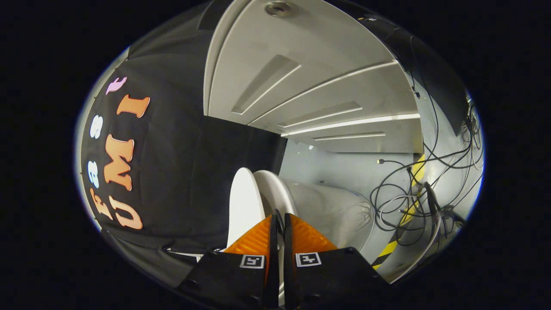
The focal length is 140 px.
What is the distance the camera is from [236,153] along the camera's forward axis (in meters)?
1.010

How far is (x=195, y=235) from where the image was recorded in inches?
35.71

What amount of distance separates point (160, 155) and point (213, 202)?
57.6 centimetres

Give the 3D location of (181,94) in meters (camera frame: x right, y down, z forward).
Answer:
(-0.648, -0.501, 0.661)

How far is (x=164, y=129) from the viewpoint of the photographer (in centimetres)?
65.3

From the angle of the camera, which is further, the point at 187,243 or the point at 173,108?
the point at 187,243

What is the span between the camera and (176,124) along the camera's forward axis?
69.8 cm

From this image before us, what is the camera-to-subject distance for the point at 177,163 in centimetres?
76.1

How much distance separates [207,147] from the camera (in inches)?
34.24

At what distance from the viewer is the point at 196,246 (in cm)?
91.9

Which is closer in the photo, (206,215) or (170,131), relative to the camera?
(170,131)

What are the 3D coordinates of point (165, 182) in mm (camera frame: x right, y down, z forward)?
(-786, 173, 716)

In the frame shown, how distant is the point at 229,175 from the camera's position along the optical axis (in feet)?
3.348

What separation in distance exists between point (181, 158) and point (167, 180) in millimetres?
210

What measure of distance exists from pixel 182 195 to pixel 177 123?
57.5 centimetres

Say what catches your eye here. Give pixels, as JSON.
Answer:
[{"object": "white lid", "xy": [243, 202]}, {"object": "seat", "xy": [275, 193]}]

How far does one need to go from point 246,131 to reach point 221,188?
0.530 meters
